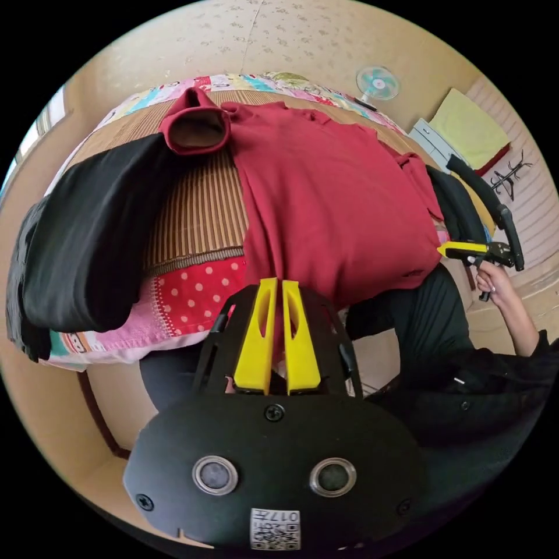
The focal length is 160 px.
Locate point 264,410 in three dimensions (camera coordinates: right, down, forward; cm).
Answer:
(-0.6, 4.2, 4.7)

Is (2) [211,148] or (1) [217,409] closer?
(1) [217,409]

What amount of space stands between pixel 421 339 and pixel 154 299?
0.56 metres

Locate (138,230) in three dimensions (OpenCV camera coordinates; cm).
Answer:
(-14.4, -5.6, 12.2)

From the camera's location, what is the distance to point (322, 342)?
78mm

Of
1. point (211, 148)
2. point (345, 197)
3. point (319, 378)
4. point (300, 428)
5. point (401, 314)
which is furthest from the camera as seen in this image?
point (401, 314)

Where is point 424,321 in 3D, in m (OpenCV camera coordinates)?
(0.380, 0.095, 0.333)

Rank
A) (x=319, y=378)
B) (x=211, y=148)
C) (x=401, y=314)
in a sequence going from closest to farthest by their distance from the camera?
(x=319, y=378)
(x=211, y=148)
(x=401, y=314)

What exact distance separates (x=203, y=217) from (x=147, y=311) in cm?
12.9

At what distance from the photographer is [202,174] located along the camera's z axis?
0.20 m

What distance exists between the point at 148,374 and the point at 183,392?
0.206 feet

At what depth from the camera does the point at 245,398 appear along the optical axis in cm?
5.0

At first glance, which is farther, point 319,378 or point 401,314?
point 401,314

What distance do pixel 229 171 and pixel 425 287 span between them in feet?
1.75

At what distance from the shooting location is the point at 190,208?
0.18 metres

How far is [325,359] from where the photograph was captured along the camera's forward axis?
0.231 feet

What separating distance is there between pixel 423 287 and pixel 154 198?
597 millimetres

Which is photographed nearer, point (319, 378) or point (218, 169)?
point (319, 378)

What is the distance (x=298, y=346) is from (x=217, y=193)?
0.21 m

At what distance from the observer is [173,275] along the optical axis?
15.6cm

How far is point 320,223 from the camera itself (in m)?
0.18

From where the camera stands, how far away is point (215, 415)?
0.143 ft

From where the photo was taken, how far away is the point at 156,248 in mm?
160
